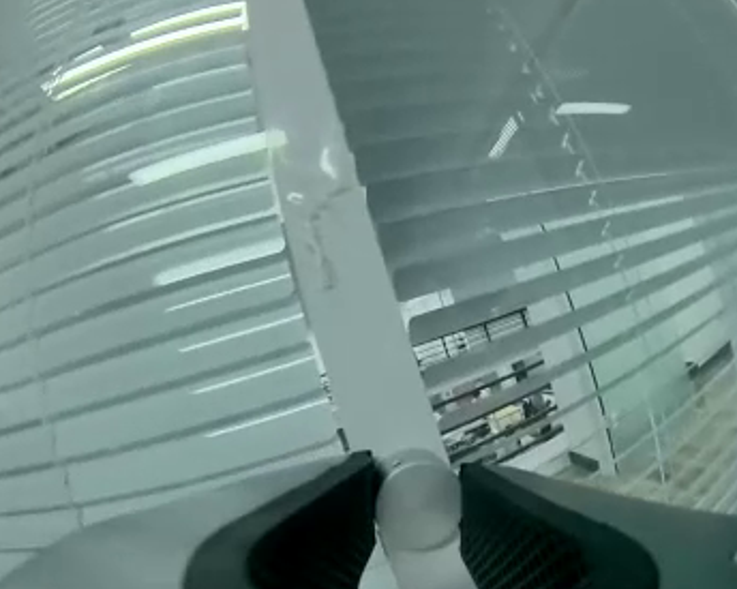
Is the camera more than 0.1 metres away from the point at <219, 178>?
Yes.
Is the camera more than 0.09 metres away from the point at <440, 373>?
Yes.
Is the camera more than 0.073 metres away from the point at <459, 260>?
Yes.
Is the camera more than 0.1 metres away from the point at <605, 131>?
Yes.
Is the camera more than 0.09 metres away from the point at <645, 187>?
Yes.
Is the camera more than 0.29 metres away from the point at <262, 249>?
No.
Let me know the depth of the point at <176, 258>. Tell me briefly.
Around 0.150 metres.
